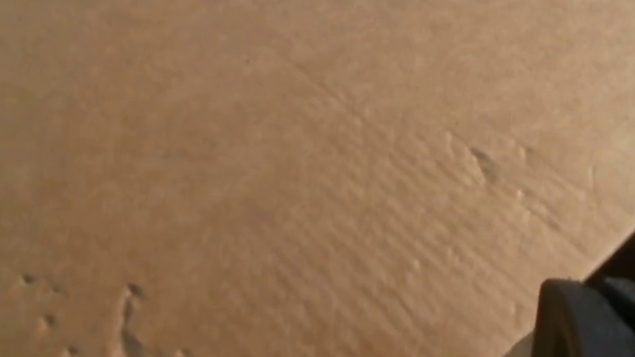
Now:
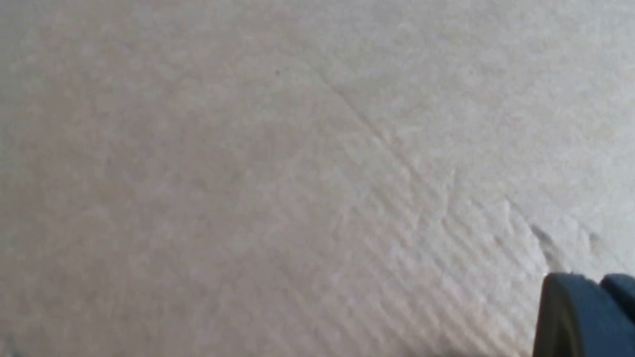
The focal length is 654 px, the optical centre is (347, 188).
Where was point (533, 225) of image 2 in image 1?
[472, 148]
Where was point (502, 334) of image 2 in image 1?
[438, 235]
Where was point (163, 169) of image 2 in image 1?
[155, 148]
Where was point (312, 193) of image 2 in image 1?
[275, 149]
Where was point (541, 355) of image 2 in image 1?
on the gripper
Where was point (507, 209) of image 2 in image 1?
[448, 138]
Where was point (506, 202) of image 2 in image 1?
[448, 132]
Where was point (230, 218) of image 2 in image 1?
[209, 177]
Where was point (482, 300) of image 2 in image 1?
[421, 211]
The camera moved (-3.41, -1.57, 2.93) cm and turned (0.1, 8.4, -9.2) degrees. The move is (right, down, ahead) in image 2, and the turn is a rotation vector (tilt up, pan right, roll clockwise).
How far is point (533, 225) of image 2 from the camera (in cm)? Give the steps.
In image 1: (472, 148)
Lens distortion: small
With the camera's turn undone = (472, 148) rotated by (-0.1, -8.4, 9.2) degrees = (380, 162)
Disparity in x = 380 − 533 = -153 px
Pixels from centre = 380 − 347 = 33 px
Depth = (focal length × move right − pixels from centre × move ahead) / disparity = (654 × (-3.41) − 33 × 2.93) / (-153) = (-2230.14 − 96.69) / (-153) = -2326.83 / (-153) = 15.2 cm
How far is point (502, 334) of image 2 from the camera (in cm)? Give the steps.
In image 1: (438, 235)
Lens distortion: small
With the camera's turn undone = (438, 235) rotated by (-0.1, -8.4, 9.2) degrees = (333, 242)
Disparity in x = 333 − 502 = -169 px
Pixels from centre = 333 − 347 = -14 px
Depth = (focal length × move right − pixels from centre × move ahead) / disparity = (654 × (-3.41) − (-14) × 2.93) / (-169) = (-2230.14 − (-41.02)) / (-169) = -2189.12 / (-169) = 13.0 cm
